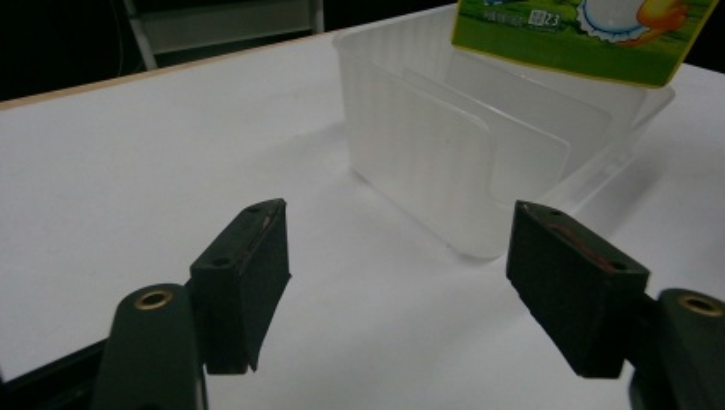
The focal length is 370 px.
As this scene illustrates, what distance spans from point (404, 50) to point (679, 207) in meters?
0.224

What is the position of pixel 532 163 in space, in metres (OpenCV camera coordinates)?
(0.098, -0.024, 0.213)

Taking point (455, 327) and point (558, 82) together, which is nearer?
point (455, 327)

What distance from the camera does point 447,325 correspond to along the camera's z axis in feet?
0.610

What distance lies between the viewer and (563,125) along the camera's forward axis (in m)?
0.245

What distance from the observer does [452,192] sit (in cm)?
19.2

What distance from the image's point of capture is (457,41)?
0.919 ft

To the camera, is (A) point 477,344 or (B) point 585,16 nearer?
(A) point 477,344

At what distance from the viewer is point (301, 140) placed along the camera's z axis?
300 millimetres

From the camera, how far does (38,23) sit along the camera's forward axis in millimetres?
1140

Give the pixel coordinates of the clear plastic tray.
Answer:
[445,146]

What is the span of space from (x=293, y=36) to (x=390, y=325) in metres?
2.004

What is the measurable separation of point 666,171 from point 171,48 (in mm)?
1685

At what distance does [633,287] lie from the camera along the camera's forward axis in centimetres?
6.5

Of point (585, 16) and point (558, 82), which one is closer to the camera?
point (585, 16)

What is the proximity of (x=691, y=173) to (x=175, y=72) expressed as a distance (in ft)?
1.571

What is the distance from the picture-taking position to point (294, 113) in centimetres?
33.2

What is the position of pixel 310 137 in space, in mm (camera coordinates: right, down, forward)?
(-43, -56, 305)
